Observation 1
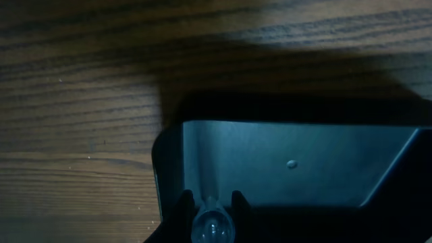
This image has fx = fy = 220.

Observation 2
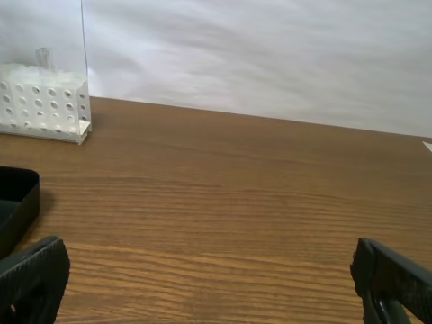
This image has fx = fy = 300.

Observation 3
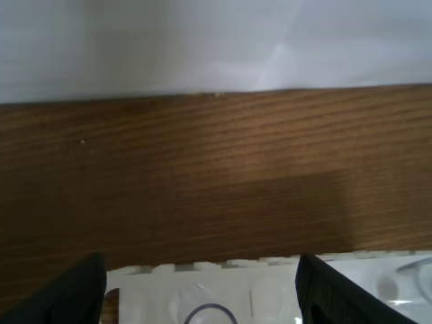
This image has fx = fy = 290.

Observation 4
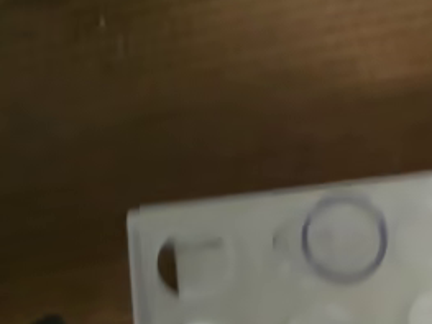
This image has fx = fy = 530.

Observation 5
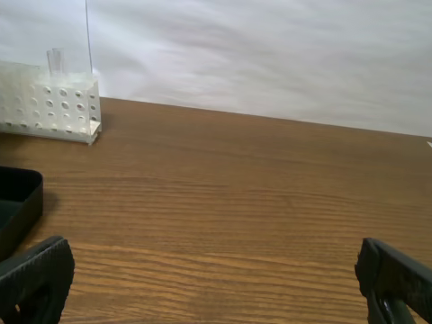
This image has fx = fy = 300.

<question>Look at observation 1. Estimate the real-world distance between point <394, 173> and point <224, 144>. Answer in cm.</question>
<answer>About 13.5 cm.</answer>
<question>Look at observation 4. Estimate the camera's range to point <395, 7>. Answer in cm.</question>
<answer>Looks like 24.7 cm.</answer>
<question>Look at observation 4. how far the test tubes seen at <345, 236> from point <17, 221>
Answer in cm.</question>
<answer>It comes to 15.1 cm.</answer>
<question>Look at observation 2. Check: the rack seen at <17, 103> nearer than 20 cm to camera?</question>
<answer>No</answer>
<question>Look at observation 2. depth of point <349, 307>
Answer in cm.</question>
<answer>Depth: 28.2 cm.</answer>
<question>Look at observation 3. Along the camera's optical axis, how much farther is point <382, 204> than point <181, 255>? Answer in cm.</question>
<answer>That's about 3.5 cm.</answer>
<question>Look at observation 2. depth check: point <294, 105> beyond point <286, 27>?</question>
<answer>Yes</answer>
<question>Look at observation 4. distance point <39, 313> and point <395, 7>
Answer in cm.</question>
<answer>My estimate is 20.6 cm.</answer>
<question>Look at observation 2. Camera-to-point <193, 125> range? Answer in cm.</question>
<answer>55.6 cm from the camera.</answer>
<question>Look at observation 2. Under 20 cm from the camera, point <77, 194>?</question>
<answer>No</answer>
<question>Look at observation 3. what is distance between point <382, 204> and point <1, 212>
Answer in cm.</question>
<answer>Around 29.4 cm.</answer>
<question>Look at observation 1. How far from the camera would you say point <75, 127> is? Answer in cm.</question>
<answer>Estimated at 14.3 cm.</answer>
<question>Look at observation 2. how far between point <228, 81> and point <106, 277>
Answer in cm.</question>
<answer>Looks like 44.4 cm.</answer>
